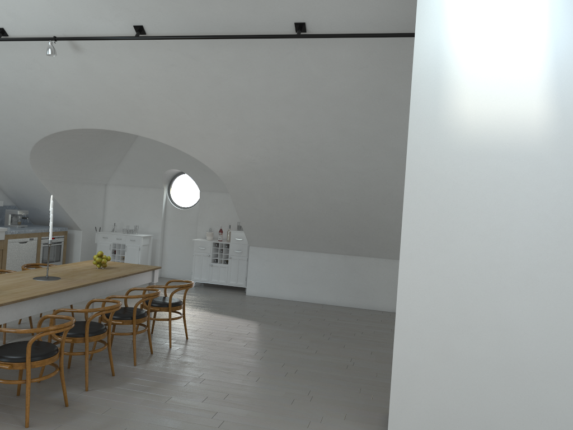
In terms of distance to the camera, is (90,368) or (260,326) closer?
(90,368)

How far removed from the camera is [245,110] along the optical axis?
252 inches

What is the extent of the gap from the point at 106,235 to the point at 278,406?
6775 millimetres

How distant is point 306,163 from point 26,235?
5312 millimetres

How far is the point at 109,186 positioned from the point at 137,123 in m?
4.15

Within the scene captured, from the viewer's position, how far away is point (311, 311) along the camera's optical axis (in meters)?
8.18

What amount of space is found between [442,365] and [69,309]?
10.2 feet

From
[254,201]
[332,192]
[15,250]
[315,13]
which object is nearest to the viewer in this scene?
[315,13]

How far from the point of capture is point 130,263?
6638mm

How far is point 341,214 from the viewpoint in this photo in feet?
25.7

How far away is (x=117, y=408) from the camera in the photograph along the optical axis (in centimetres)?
403

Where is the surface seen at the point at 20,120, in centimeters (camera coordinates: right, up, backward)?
(-403, 120, -751)

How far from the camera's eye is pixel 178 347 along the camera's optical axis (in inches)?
227

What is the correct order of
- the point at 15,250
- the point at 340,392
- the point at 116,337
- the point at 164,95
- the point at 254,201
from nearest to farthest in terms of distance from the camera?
the point at 340,392 < the point at 116,337 < the point at 164,95 < the point at 254,201 < the point at 15,250

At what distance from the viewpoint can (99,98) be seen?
677 cm

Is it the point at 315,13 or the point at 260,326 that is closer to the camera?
the point at 315,13

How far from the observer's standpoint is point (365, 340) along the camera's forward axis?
6.61m

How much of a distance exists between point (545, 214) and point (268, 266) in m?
6.19

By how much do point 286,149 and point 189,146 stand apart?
4.80ft

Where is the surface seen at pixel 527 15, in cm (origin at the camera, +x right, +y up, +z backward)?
(167, 127, -344)

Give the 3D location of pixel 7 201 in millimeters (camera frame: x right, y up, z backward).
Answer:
(-5354, -33, -9520)

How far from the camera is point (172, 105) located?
21.7ft

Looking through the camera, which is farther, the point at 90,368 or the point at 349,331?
the point at 349,331
